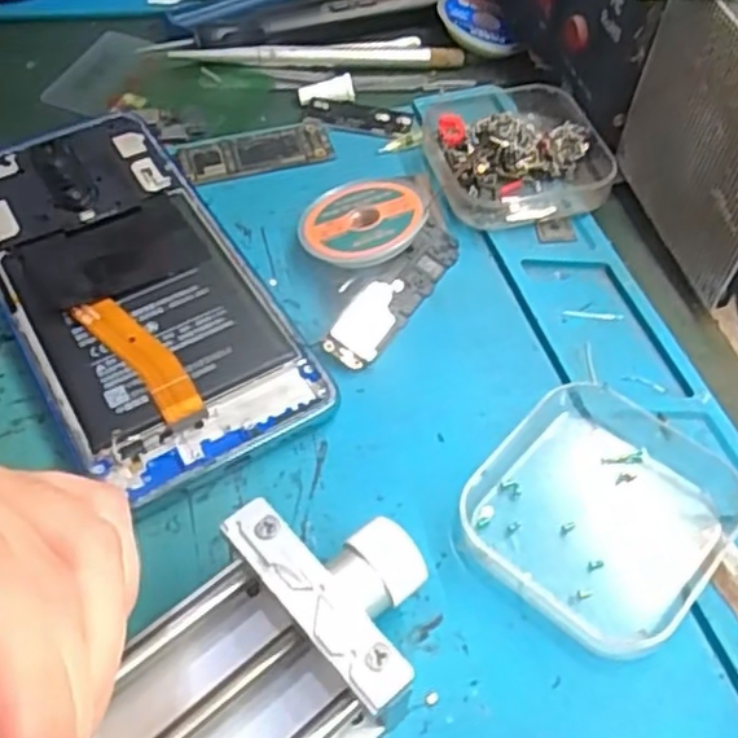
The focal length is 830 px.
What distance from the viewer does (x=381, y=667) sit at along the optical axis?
182 mm

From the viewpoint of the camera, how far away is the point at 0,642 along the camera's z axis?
13.3 centimetres

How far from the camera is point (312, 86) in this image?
1.137 feet

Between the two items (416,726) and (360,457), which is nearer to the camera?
(416,726)

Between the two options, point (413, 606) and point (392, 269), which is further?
point (392, 269)

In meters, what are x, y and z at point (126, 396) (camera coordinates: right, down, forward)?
(-0.072, 0.008, 0.250)

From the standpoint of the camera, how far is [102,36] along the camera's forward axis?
14.64 inches

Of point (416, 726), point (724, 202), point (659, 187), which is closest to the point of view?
point (416, 726)

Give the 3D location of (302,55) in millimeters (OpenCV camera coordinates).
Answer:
(-29, -137, 358)

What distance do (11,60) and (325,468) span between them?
9.81 inches

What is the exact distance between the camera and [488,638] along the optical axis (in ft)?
0.71

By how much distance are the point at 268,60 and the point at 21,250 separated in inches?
5.50

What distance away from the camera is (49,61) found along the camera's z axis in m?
0.36

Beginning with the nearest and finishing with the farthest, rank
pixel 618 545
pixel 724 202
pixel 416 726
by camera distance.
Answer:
pixel 416 726, pixel 618 545, pixel 724 202

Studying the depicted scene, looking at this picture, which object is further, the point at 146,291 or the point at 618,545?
the point at 146,291

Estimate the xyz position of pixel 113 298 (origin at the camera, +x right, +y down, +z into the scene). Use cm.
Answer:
(-8.2, -2.3, 26.8)

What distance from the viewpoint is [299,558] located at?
196 millimetres

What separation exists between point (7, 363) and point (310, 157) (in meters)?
0.13

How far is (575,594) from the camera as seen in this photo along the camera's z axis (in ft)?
0.72

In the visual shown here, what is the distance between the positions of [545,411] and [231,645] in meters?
0.11

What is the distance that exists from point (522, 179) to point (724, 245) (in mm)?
78

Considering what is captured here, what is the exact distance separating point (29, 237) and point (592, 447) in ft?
0.65

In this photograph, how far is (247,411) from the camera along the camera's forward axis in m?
0.25
